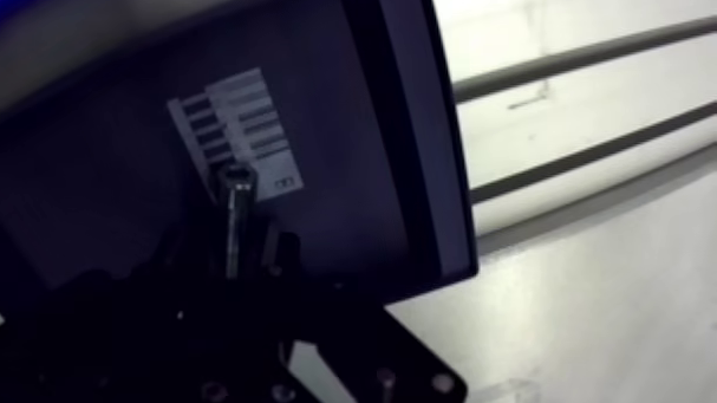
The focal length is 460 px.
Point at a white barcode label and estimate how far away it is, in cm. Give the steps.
Location: (227, 122)
Edge pixels: (193, 161), (281, 125)
Size in pixels = sqrt((281 - 193)^2 + (161 - 125)^2) = 95 px
Actual size ≈ 3.6 cm
Distance = focal length * actual size / size in pixels = 460 * 3.6 / 95 = 17.4 cm
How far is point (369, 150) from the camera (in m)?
0.17
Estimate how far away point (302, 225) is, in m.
0.18
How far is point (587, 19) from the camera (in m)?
0.15
